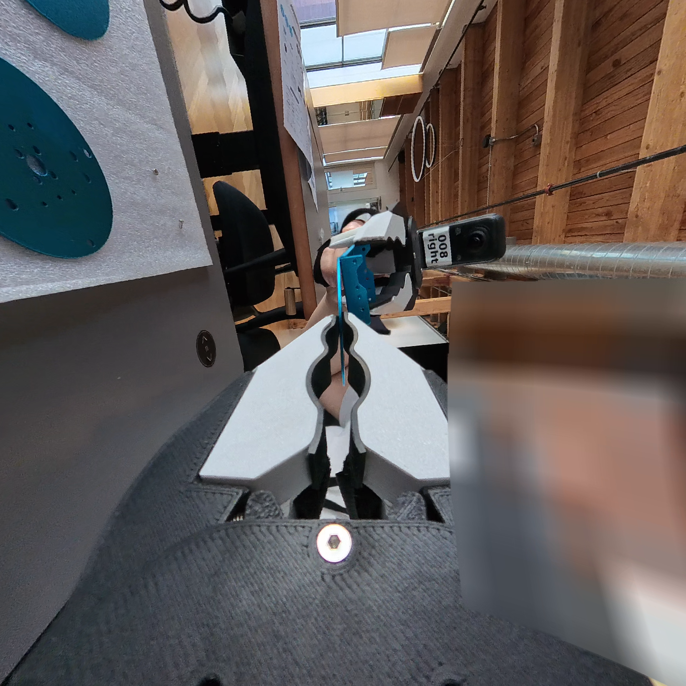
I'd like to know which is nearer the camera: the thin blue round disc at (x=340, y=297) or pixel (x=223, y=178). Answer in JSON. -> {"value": "thin blue round disc at (x=340, y=297)"}
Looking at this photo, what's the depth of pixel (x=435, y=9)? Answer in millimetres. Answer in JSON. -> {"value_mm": 4374}
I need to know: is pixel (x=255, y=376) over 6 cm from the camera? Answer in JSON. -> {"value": true}
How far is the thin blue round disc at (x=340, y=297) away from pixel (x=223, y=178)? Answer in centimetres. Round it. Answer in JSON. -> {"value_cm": 250}
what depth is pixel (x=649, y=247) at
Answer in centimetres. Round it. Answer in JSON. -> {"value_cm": 190}
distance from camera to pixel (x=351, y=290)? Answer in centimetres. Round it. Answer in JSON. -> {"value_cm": 17}
